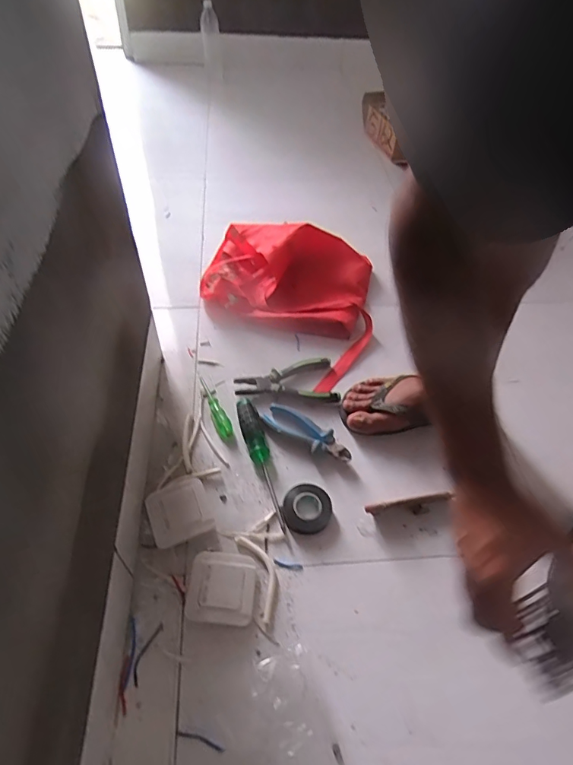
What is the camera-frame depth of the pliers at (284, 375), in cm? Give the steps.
Edges: (235, 394), (339, 394)
Physical span parallel to the image plane ~ 17.6 cm
Span in the image = 339 - 235 = 104 px
Focal length ~ 450 px
Depth = focal length * physical span / span in the image = 450 * 17.6 / 104 = 76.2 cm
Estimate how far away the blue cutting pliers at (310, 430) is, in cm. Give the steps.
Edges: (260, 412), (349, 461)
Physical span parallel to the image plane ~ 15.6 cm
Span in the image = sqrt((349 - 260)**2 + (461 - 412)**2) = 102 px
Depth = focal length * physical span / span in the image = 450 * 15.6 / 102 = 68.8 cm
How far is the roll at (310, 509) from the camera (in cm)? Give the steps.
Edges: (280, 509), (332, 509)
Physical span parallel to the image plane ~ 7.2 cm
Span in the image = 332 - 280 = 52 px
Depth = focal length * physical span / span in the image = 450 * 7.2 / 52 = 62.3 cm
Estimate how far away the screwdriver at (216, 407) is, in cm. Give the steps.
Edges: (200, 377), (229, 443)
Physical span parallel to the image plane ~ 11.6 cm
Span in the image = sqrt((229 - 200)**2 + (443 - 377)**2) = 72 px
Depth = focal length * physical span / span in the image = 450 * 11.6 / 72 = 72.5 cm
